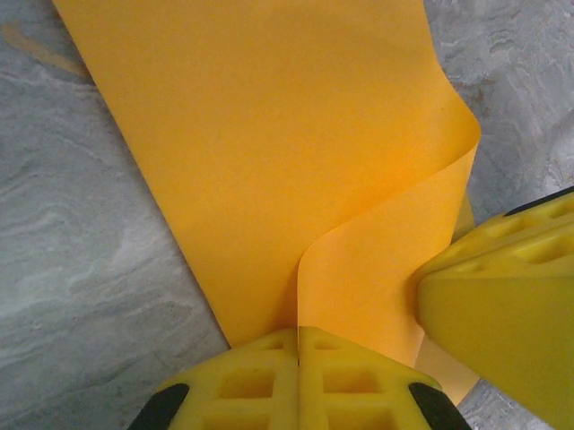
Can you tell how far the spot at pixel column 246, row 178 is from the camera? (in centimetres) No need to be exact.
roughly 8 cm
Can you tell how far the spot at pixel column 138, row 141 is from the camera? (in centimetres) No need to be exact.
roughly 7 cm
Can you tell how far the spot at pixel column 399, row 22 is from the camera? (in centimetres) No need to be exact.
roughly 10 cm
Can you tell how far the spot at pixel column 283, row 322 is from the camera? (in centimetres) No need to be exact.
roughly 9 cm
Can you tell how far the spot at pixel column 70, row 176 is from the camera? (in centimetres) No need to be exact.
roughly 7 cm
